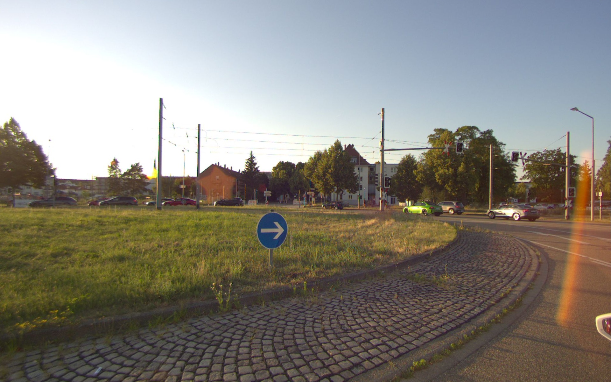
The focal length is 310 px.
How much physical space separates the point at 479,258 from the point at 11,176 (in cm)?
7473

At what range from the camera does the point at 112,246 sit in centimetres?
648

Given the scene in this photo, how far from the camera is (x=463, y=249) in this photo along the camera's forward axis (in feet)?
26.8

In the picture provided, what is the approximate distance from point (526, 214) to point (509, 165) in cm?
3623

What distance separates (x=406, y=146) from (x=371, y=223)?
577 inches

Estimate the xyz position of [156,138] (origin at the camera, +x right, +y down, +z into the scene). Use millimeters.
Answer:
(-11738, -4105, 24298)

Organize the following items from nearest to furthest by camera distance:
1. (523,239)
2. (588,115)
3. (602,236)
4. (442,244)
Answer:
(442,244), (523,239), (602,236), (588,115)

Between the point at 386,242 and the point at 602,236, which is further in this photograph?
the point at 602,236

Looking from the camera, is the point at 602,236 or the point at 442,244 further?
the point at 602,236

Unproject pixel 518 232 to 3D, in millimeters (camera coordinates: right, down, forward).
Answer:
(9539, 1686, 14177)

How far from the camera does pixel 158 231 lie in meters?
8.85

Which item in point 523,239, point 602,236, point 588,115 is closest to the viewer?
point 523,239

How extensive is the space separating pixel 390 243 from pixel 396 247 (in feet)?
1.99

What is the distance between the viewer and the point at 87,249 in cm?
613

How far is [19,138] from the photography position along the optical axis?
58639mm

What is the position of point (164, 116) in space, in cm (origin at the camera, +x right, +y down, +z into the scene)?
(-1169, -595, 2545)

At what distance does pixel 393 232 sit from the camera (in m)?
10.9

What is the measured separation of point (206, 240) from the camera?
7.22 metres

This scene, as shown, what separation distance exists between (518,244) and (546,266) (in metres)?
3.18

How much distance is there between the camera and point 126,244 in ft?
21.3

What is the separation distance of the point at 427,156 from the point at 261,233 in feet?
153

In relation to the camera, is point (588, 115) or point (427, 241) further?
point (588, 115)

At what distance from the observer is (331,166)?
184 ft
